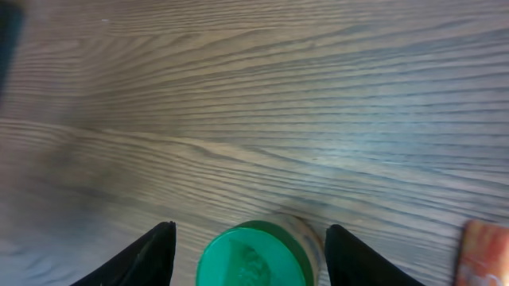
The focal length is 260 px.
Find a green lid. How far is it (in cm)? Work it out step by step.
Position in the image: (248, 258)
Opposite edges: (203, 253), (301, 253)
Apparent size = 301 − 203 = 98 px
Actual size ≈ 5.5 cm
Depth = focal length × actual size ÷ apparent size = 260 × 5.5 ÷ 98 = 14.6 cm
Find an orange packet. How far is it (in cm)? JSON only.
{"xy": [483, 262], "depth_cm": 14.6}
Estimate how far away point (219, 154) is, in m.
0.252
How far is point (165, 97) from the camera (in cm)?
28.7
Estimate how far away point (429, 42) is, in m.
0.204
